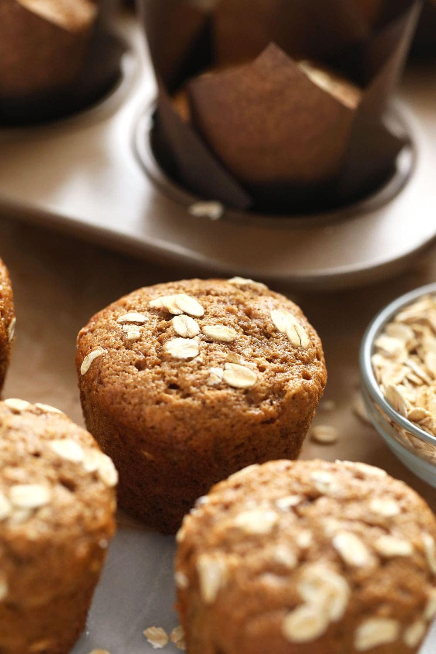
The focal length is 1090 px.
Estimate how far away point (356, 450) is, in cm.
32.9
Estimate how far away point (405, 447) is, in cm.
30.4
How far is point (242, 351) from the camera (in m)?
0.290
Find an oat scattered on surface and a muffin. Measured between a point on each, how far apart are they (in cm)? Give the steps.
Oat scattered on surface: pixel (178, 304), depth ≈ 30.1 cm
Muffin: pixel (195, 387), depth ≈ 27.9 cm
Offset across the image ≈ 2.2 cm
Depth offset = 30.1 − 27.9 = 2.2 cm
Total distance = √(offset across the image² + depth offset²) = √(2.2² + 2.2²) = 3.1 cm
